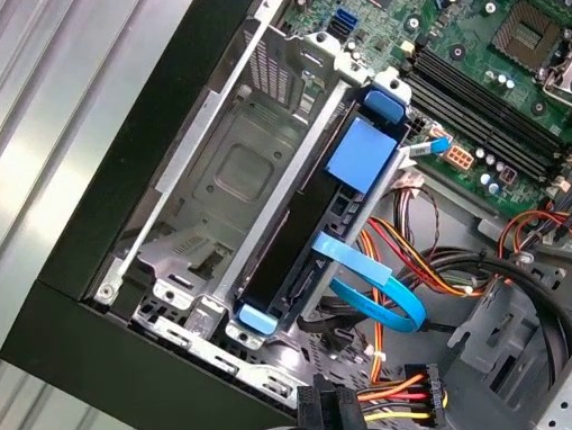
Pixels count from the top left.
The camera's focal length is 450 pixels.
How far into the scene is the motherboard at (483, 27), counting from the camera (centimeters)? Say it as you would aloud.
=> thirty-three centimetres
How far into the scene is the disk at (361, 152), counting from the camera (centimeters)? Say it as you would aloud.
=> nineteen centimetres
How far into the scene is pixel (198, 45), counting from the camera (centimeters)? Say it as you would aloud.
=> seventeen centimetres
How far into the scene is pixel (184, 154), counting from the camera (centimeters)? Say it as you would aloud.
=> eighteen centimetres
